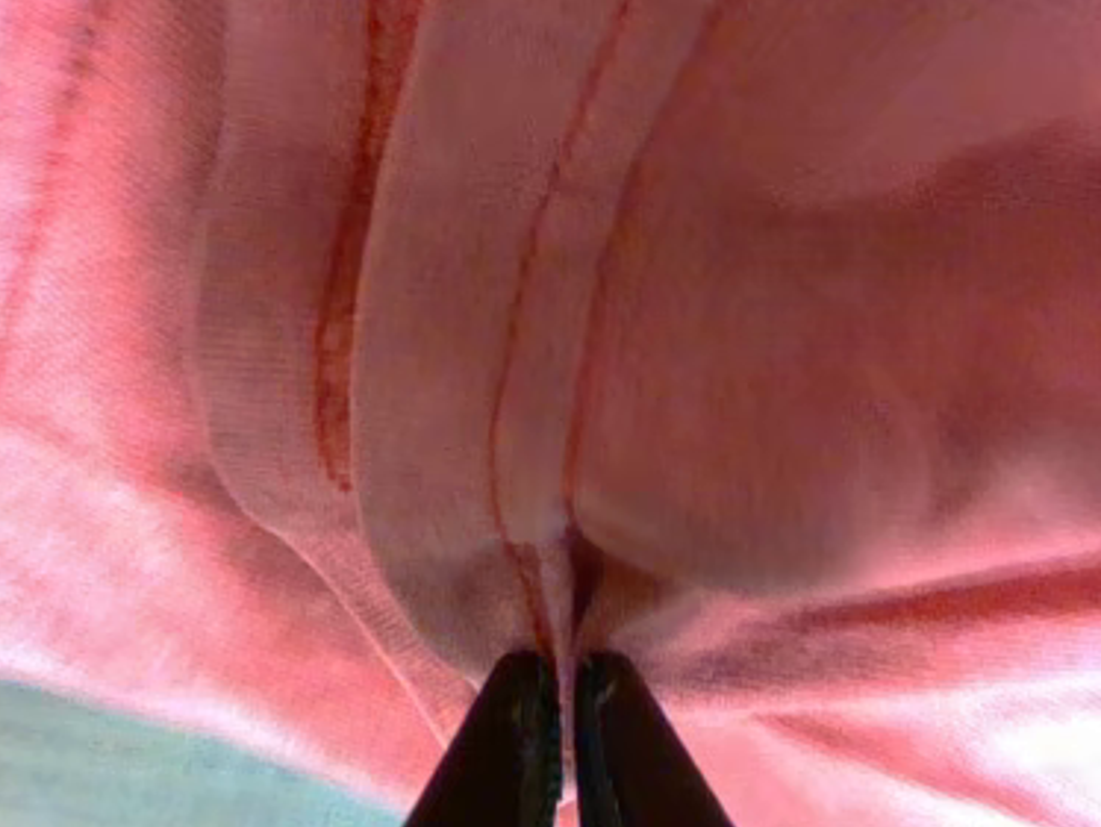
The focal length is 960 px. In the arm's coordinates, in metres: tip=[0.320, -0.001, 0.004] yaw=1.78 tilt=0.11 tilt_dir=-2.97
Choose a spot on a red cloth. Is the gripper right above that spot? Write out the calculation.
Red cloth: at (740, 254)
Spot straight below the gripper: (557, 643)
Error right in the image ≈ 0.017 m
Error up in the image ≈ 0.045 m
Image right, in the arm's axes = (cos(yaw), sin(yaw)) = (cos(1.78), sin(1.78)) = (-0.208, 0.978)
Image up, in the arm's axes = (-sin(yaw), cos(yaw)) = (-0.978, -0.208)
Move = error right × image right + error up × image up = 0.017 × (-0.208, 0.978) + 0.045 × (-0.978, -0.208) = (-0.048, 0.007) m
New position = tip + move = (0.320, -0.001) + (-0.048, 0.007) = (0.272, 0.006) m
Length of the move = √((-0.048)² + 0.007²) = 0.049 m
Lined up (within 0.02 m)? 0.049 ≥ 0.02, so no
